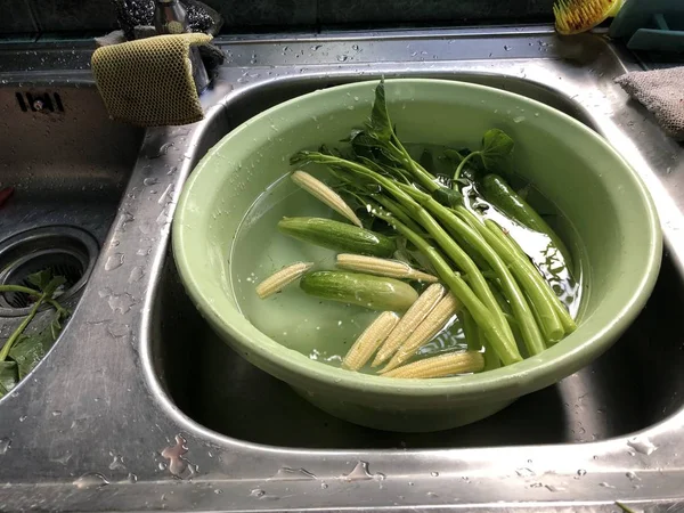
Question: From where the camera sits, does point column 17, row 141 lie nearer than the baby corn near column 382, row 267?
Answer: no

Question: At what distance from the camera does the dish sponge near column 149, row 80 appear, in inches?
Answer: 28.3 inches

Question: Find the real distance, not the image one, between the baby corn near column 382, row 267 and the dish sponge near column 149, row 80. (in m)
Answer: 0.278 metres

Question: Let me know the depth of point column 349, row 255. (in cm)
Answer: 67.3 centimetres

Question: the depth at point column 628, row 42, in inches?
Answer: 33.8 inches

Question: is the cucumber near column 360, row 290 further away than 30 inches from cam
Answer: no

